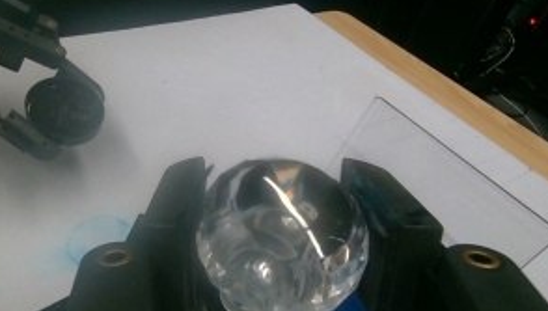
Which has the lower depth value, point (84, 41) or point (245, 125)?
point (245, 125)
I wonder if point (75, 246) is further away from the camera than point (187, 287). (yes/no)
yes
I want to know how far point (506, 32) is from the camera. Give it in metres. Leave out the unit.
1.777
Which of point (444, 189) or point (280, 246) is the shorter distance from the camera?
point (280, 246)
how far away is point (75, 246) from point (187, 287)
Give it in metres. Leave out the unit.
0.226
